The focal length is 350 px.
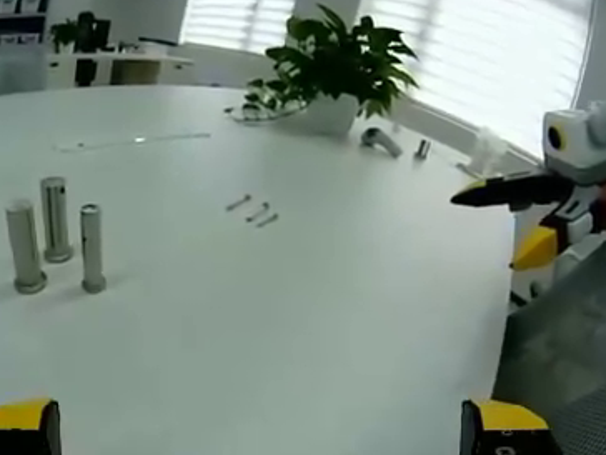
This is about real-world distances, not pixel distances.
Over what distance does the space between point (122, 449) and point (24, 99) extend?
3.001 feet

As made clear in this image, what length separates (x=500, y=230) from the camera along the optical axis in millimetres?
674

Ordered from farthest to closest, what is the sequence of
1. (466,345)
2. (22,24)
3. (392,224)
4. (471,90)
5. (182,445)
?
(22,24) > (471,90) > (392,224) > (466,345) > (182,445)

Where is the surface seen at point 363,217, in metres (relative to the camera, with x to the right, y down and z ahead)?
(0.083, -0.014, 0.477)

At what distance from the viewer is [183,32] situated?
3.664 metres

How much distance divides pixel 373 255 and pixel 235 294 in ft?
0.588

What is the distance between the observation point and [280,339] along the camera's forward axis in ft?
0.761

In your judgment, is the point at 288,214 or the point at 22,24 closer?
the point at 288,214

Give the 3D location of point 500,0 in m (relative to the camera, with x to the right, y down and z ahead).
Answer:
(1.421, -1.564, 1.781)

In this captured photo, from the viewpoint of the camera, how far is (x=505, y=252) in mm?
554

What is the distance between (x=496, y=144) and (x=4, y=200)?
158.5 cm

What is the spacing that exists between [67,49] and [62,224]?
130.49 inches

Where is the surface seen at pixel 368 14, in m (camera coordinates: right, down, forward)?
(0.566, -1.664, 2.373)

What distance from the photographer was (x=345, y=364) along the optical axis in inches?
8.98

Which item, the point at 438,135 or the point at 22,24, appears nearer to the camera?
the point at 438,135

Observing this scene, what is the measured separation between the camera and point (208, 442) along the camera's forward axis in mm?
148

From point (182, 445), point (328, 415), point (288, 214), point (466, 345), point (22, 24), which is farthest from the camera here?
point (22, 24)

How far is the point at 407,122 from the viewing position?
7.810ft

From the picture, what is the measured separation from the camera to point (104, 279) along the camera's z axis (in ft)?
0.707

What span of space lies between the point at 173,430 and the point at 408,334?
20.1 centimetres

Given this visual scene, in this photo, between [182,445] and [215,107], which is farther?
[215,107]

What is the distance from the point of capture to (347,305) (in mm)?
288

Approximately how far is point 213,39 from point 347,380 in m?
4.011
